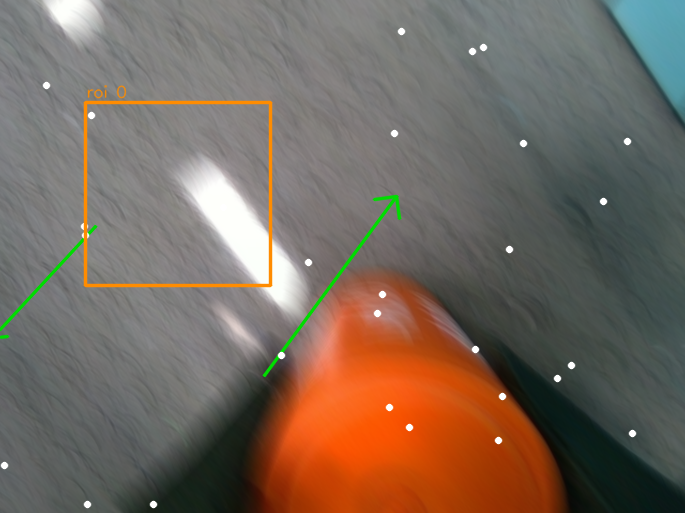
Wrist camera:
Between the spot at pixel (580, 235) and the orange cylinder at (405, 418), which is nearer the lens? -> the orange cylinder at (405, 418)
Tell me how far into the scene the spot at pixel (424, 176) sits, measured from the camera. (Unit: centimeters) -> 13.5 cm
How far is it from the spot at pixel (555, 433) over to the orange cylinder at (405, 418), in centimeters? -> 2.8 cm
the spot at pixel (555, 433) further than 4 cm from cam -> yep
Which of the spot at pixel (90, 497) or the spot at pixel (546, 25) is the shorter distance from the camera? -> the spot at pixel (546, 25)
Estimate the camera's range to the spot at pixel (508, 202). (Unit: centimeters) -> 13.4 cm
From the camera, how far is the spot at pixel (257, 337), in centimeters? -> 14.5 cm
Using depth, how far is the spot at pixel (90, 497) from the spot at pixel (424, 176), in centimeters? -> 16.8 cm
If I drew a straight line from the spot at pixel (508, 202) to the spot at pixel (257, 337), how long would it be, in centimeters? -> 9.3 cm
